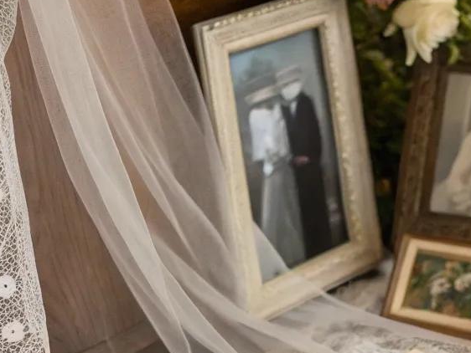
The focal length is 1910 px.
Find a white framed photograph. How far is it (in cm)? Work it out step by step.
Pixel: (291, 144)
Endpoints: (276, 0), (309, 296)
Apparent size = √((309 − 276)² + (296 − 0)²) = 298 px
Physical size ≈ 21.8 cm
Depth = focal length × physical size ÷ apparent size = 1910 × 21.8 ÷ 298 = 139.7 cm
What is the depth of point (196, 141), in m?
1.305
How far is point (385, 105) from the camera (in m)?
1.494
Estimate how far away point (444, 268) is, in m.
1.412
